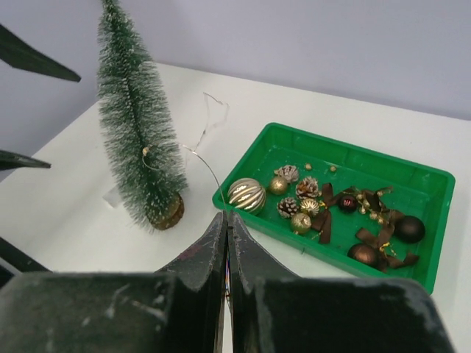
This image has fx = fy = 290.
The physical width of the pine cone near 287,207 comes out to 3.9 cm.
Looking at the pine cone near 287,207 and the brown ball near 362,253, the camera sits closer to the brown ball.
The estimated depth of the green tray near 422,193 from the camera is 55.3 cm.
